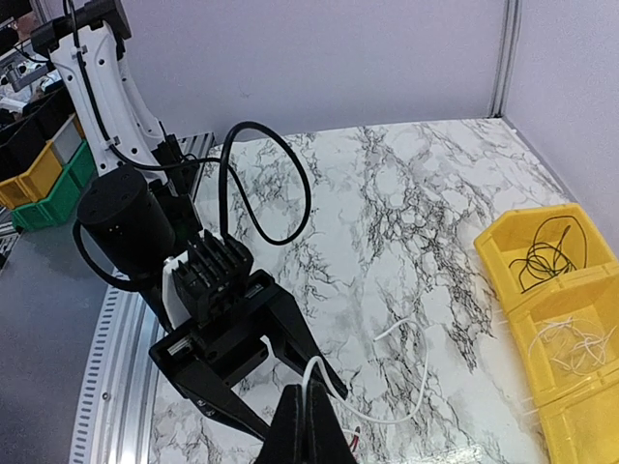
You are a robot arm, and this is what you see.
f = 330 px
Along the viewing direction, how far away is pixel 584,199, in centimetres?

46.9 cm or so.

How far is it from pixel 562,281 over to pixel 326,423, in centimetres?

Just about 37.2 cm.

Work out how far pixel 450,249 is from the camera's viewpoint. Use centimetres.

Looks like 45.1 cm.

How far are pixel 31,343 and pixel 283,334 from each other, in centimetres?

Looks like 50.9 cm.

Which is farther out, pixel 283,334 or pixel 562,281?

Pixel 562,281 is the farther one.

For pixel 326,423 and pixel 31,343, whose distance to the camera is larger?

Pixel 31,343, I'd say.

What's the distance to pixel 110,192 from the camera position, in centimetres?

About 20.6 cm.

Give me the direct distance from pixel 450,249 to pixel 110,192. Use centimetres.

Roughly 43.0 cm in a straight line.

